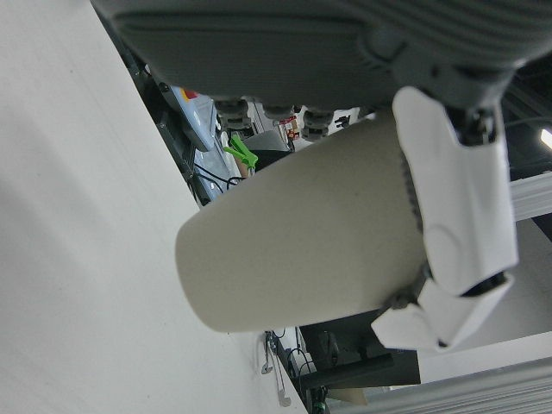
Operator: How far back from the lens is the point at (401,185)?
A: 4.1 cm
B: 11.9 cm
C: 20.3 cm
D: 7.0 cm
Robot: B: 11.9 cm
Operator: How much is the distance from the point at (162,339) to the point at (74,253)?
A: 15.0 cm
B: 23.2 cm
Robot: A: 15.0 cm
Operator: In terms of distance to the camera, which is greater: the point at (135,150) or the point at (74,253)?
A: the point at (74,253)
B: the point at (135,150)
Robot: B: the point at (135,150)
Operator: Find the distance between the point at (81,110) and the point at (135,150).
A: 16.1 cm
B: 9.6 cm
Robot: B: 9.6 cm
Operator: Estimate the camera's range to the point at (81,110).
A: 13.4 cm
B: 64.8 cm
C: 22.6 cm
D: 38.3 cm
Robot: D: 38.3 cm
